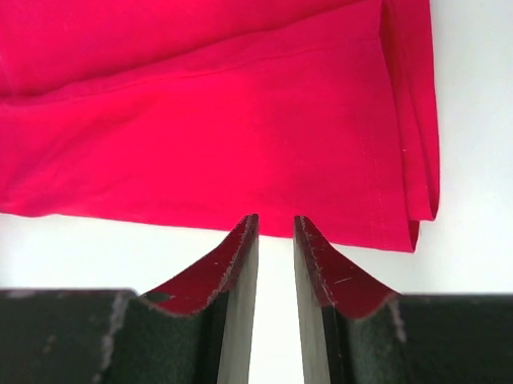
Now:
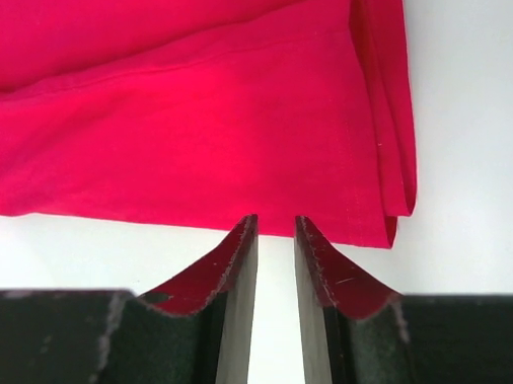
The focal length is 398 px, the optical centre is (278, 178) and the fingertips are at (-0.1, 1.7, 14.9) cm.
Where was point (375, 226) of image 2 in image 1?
[398, 230]
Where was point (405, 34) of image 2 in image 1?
[431, 45]
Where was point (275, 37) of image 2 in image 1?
[306, 45]
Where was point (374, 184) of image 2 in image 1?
[398, 188]
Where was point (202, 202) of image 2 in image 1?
[222, 205]
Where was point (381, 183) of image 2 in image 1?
[406, 188]
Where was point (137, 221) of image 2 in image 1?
[158, 223]
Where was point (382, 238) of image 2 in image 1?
[405, 242]
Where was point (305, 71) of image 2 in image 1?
[333, 78]
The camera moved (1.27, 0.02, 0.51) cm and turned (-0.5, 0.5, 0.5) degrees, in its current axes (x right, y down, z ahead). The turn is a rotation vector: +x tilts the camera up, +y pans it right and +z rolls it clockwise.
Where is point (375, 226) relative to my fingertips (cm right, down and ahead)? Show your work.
Same point in image 1: (398, 230)
Lens distortion: small
With the camera's turn undone = (398, 230) rotated by (0.5, -0.5, -0.5) degrees = (395, 225)
Disparity in x = 395 - 375 = 20 px
Pixels from centre = 395 - 278 = 117 px
Depth = (focal length · move right - pixels from centre · move ahead) / disparity = (398 · 1.27 - 117 · 0.51) / 20 = (505.46 - 59.67) / 20 = 445.79 / 20 = 22.3 cm
Right of the camera = (x - centre x) · depth / focal length = (375 - 278) · 22.3 / 398 = 5.4 cm
Down from the camera = (y - centre y) · depth / focal length = (226 - 178) · 22.3 / 398 = 2.7 cm
From the fingertips = (right, down, depth) - fingertips = (5.4, 2.7, 22.3) - (-0.1, 1.7, 14.9) = (5.5, 1.0, 7.4) cm
Would the fingertips close on that exact spot? no
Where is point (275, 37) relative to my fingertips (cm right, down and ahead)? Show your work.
Same point in image 1: (306, 45)
Lens distortion: small
With the camera's turn undone = (306, 45) rotated by (0.5, -0.5, -0.5) degrees = (301, 41)
Disparity in x = 301 - 275 = 26 px
Pixels from centre = 301 - 278 = 23 px
Depth = (focal length · move right - pixels from centre · move ahead) / disparity = (398 · 1.27 - 23 · 0.51) / 26 = (505.46 - 11.73) / 26 = 493.73 / 26 = 19.0 cm
Right of the camera = (x - centre x) · depth / focal length = (275 - 278) · 19.0 / 398 = -0.1 cm
Down from the camera = (y - centre y) · depth / focal length = (37 - 178) · 19.0 / 398 = -6.7 cm
From the fingertips = (right, down, depth) - fingertips = (-0.1, -6.7, 19.0) - (-0.1, 1.7, 14.9) = (0.0, -8.4, 4.1) cm
Would the fingertips close on that exact spot? no
